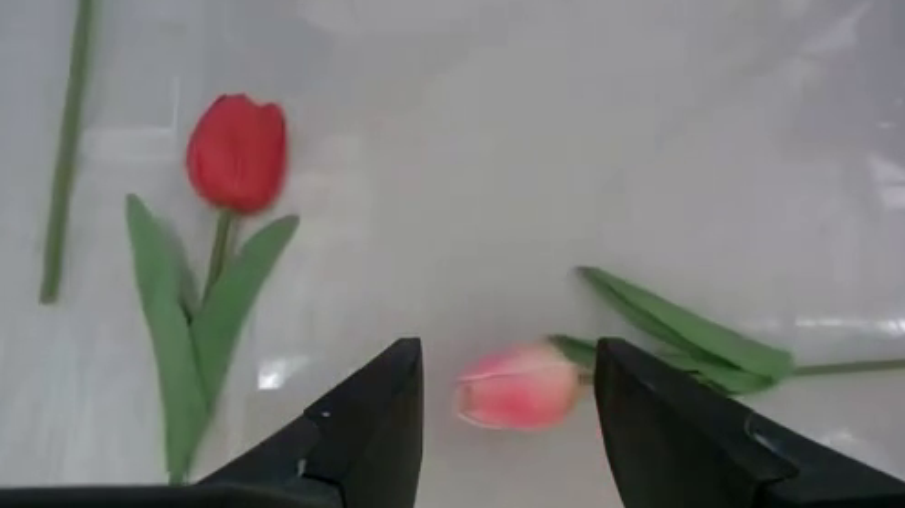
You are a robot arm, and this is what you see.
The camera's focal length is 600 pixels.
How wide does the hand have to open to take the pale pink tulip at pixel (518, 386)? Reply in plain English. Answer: Around 3.0 cm, I'd say.
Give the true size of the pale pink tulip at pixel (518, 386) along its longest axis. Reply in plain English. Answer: Looks like 4.6 cm.
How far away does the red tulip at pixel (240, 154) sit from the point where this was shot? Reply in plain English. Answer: It's 22.3 cm away.
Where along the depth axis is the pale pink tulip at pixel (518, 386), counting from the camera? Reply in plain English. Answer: Somewhere near 21.3 cm.
